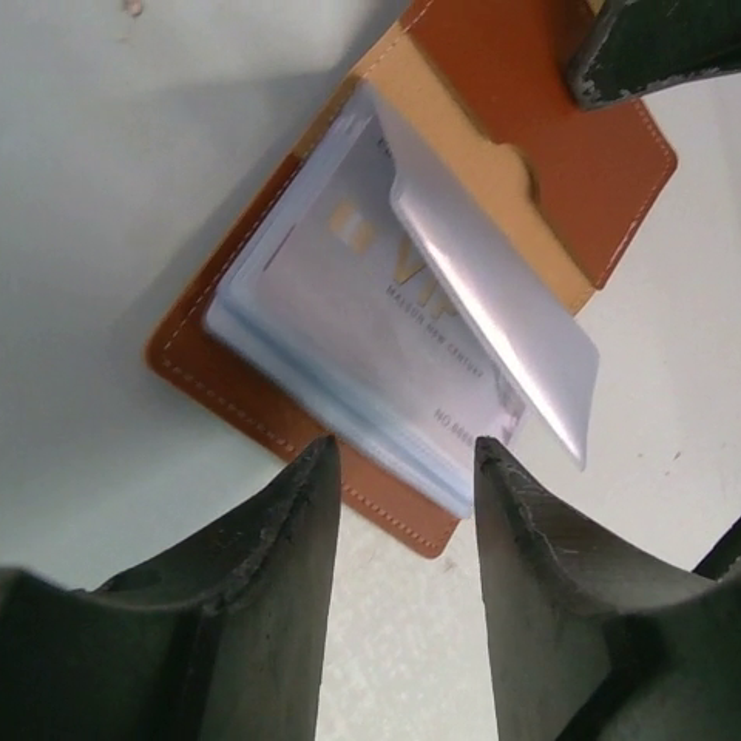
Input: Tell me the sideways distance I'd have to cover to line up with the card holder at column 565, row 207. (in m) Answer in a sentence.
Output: The sideways correction needed to align the end effector with the card holder at column 565, row 207 is 0.048 m right.
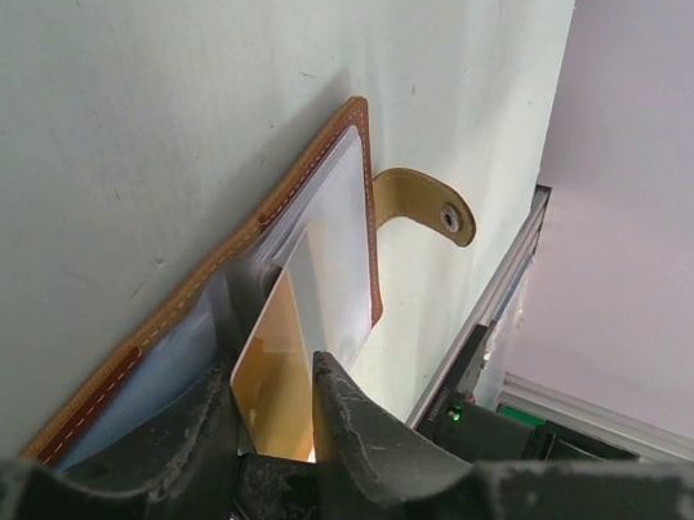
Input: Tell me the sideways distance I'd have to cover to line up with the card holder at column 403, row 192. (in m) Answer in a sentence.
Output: The sideways correction needed to align the end effector with the card holder is 0.045 m right.
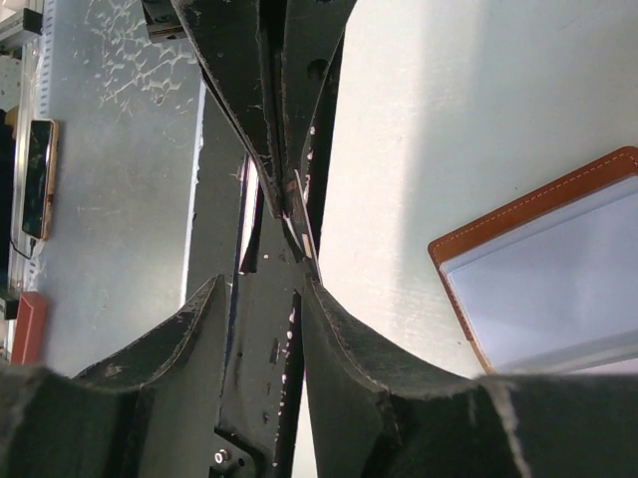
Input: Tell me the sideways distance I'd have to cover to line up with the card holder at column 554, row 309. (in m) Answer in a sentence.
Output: The sideways correction needed to align the end effector with the card holder is 0.137 m right.
